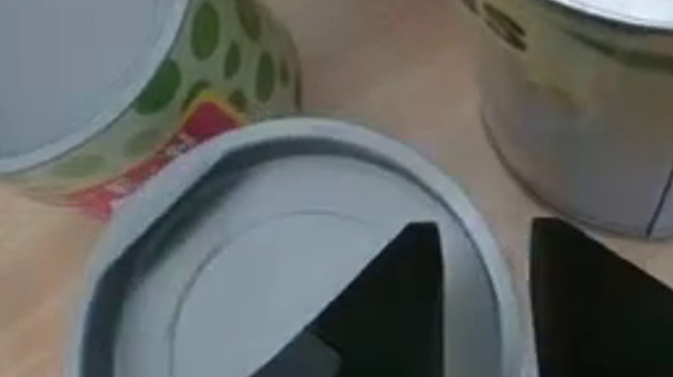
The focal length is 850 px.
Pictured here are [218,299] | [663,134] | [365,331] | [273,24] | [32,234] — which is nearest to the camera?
[365,331]

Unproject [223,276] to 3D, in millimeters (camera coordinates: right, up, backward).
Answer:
(-16, -13, -128)

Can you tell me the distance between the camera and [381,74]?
191 millimetres

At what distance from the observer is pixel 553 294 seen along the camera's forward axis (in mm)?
92

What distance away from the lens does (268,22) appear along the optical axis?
0.17m

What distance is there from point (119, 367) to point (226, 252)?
0.02m

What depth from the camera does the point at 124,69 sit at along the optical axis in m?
0.14

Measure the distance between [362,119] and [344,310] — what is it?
0.365 feet

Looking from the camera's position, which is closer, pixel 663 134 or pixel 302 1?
pixel 663 134

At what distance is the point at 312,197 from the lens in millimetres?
127

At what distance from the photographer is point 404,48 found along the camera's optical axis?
7.51 inches

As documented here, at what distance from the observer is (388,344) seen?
0.07 meters

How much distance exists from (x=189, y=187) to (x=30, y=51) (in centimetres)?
4.3

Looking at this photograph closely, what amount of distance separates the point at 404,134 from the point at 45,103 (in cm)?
7.6

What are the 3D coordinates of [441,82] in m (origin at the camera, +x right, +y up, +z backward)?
(0.023, 0.024, -0.187)

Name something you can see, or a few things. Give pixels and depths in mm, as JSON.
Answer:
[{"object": "grey-topped can", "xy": [213, 234], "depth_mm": 130}]

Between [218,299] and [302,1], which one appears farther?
[302,1]

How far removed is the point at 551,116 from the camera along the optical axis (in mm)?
113
